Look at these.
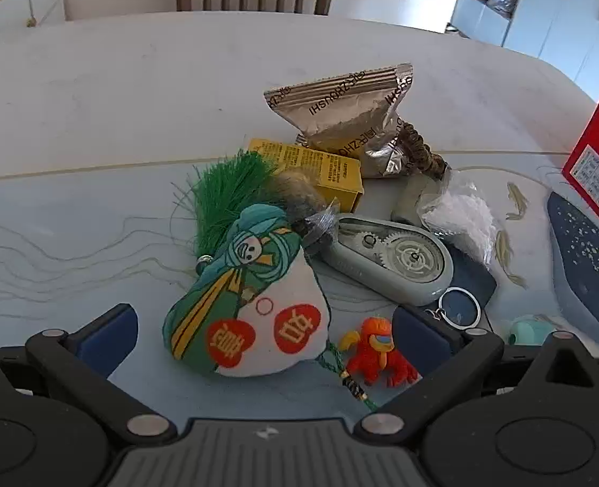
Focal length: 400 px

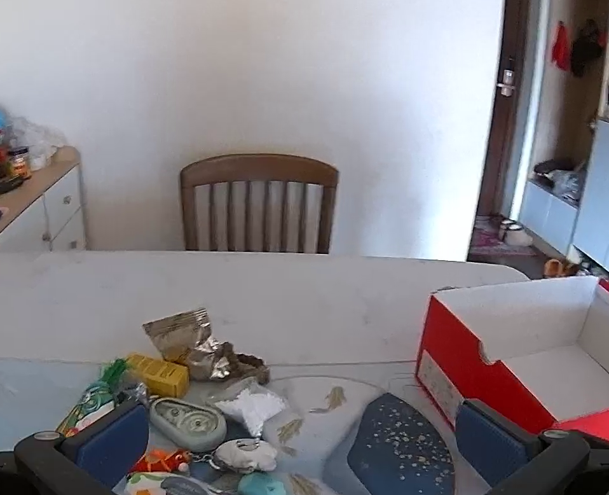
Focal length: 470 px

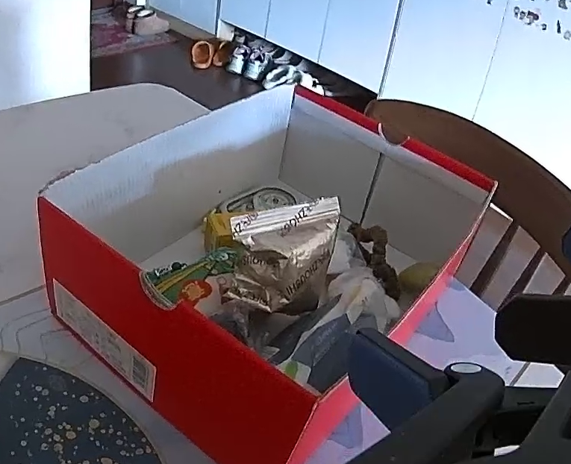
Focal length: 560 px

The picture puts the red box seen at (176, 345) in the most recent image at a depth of 29 centimetres.
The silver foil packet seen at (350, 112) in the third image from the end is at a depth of 23 centimetres.
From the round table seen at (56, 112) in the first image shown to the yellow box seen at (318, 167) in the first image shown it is 23 centimetres.
